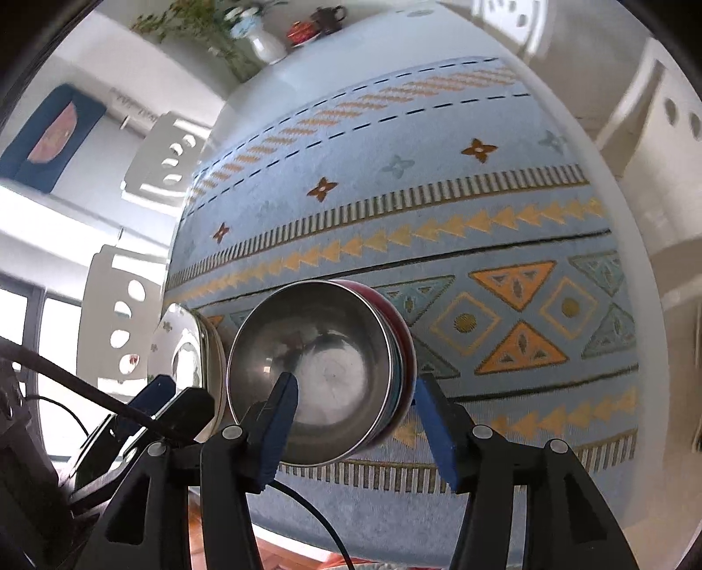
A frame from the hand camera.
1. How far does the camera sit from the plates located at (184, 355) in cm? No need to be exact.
33 cm.
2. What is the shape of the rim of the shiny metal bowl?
Round
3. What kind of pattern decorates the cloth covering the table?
Geometric shapes and stripes
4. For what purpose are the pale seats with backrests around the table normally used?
Sitting
